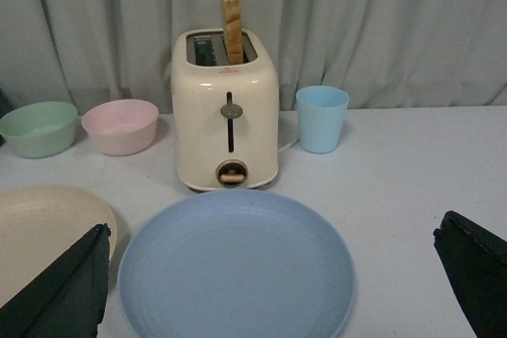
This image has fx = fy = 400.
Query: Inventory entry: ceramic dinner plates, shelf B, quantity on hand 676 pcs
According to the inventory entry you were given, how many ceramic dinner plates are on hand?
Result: There are 676 pcs on hand.
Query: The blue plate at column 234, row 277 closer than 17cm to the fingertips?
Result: No
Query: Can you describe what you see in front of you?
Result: A cream toaster with a slice of bread in it stands on a white table with a blue plate, a beige plate, a green bowl, a pink bowl and a light blue cup, in front of a grey curtain.
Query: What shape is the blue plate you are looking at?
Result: Round
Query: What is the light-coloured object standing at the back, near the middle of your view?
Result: A toaster
